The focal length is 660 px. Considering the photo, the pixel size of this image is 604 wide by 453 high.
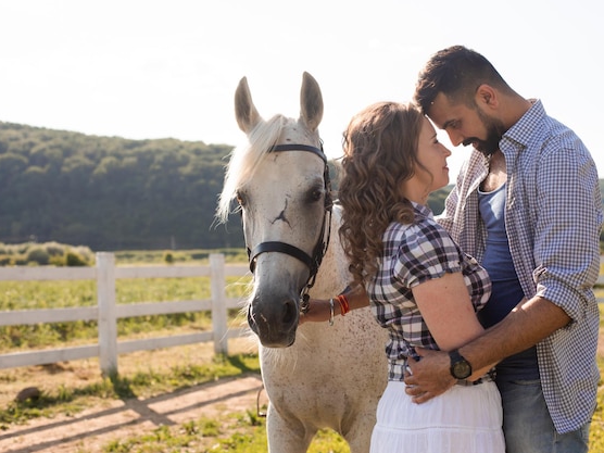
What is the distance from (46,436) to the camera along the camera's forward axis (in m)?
5.97

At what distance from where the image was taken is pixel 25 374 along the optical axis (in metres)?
8.18

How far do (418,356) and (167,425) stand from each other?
4984mm

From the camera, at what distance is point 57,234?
67.6m

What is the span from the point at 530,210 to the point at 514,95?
43 cm

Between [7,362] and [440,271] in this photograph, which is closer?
[440,271]

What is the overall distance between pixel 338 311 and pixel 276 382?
0.55 metres

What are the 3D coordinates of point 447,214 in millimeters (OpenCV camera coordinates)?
(561, -46, 2541)

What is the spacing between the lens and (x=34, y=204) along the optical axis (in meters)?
72.1

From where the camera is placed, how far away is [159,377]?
8.27 metres

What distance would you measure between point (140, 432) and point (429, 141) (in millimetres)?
5022

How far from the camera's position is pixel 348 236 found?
1953mm

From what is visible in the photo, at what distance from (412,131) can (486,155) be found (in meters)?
0.50

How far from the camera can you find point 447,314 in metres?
1.75

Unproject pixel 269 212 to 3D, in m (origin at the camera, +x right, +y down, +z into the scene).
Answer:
(-0.12, -0.05, 2.48)

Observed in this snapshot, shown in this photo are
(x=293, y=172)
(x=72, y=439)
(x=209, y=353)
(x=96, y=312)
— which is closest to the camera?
(x=293, y=172)

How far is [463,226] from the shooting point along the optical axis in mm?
2276

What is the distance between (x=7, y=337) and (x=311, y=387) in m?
8.19

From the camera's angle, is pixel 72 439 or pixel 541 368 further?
pixel 72 439

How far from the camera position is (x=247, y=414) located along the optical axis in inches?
256

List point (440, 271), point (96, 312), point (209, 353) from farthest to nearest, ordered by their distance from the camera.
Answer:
1. point (209, 353)
2. point (96, 312)
3. point (440, 271)

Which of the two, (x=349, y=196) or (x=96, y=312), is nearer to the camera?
(x=349, y=196)

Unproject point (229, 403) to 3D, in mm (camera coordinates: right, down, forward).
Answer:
(-779, 1911, 7139)
